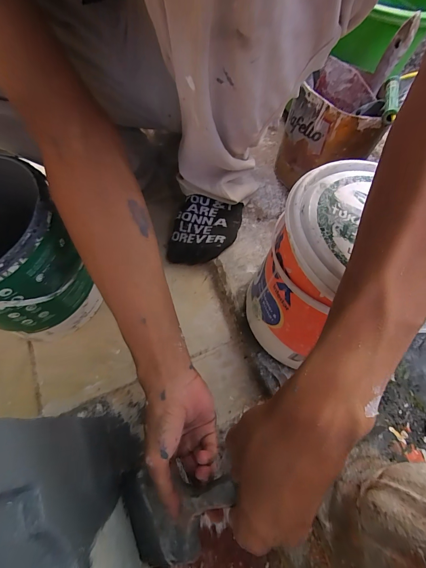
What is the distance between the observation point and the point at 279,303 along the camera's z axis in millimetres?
309

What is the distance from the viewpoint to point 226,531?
342mm

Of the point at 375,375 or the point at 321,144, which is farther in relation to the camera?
the point at 321,144

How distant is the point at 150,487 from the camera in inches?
12.71

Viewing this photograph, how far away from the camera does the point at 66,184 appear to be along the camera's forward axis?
26.9cm

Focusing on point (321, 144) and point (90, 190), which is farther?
point (321, 144)

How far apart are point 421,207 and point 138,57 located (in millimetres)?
344

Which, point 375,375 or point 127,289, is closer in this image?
point 375,375

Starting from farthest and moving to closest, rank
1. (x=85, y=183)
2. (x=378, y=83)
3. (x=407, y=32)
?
(x=378, y=83)
(x=407, y=32)
(x=85, y=183)

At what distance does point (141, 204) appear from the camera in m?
0.300

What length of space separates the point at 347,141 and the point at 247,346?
34.4 cm

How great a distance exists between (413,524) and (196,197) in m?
0.431

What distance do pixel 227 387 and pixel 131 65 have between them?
1.386 feet

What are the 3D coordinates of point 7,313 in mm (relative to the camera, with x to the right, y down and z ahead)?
(-239, 35, 338)

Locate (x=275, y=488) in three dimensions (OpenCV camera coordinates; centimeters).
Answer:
(3.6, 11.7, 16.6)

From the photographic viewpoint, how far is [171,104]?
398 mm

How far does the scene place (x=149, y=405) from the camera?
29.3cm

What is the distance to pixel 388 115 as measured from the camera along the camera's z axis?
0.338 metres

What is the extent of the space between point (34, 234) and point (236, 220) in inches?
11.41

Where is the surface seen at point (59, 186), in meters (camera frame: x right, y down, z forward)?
(-0.144, -0.092, 0.272)

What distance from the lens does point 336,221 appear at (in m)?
0.252

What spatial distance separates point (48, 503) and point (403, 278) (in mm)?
293

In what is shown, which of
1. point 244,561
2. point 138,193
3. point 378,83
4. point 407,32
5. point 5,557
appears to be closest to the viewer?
point 5,557
